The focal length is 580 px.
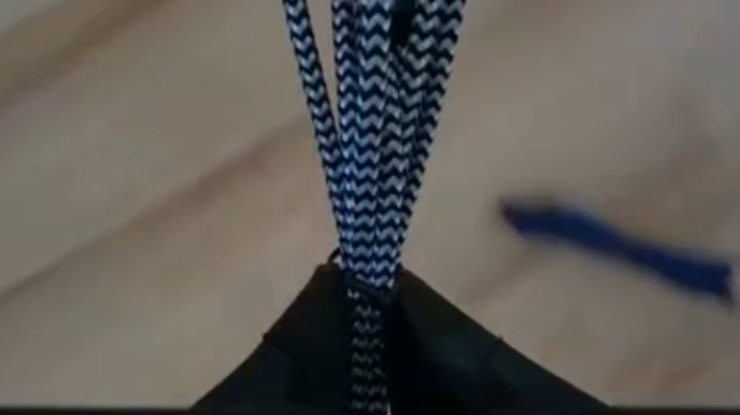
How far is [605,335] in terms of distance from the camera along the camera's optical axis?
13.95 inches

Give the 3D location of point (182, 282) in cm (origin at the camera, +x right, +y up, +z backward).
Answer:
(-8.7, -3.5, -26.0)

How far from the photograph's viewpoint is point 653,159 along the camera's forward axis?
0.330 metres

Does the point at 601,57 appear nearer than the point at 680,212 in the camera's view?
Yes

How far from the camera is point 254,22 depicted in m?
0.240

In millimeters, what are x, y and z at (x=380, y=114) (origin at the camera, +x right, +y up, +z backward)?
(1, 14, -86)

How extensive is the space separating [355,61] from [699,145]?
314mm

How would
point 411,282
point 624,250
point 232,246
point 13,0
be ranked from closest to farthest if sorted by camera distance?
point 411,282, point 13,0, point 232,246, point 624,250

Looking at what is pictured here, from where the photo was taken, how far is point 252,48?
9.56 inches

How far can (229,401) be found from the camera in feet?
0.196

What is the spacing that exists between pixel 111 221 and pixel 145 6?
9.2 cm

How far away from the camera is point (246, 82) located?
0.246m

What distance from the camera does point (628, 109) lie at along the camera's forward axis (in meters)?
0.316

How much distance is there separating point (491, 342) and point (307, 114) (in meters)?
0.195

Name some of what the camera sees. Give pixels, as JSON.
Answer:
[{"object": "black-and-white braided USB-C cable", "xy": [364, 73]}]

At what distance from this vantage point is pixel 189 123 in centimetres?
24.2

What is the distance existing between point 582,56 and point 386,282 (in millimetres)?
246

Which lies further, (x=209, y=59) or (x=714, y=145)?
(x=714, y=145)
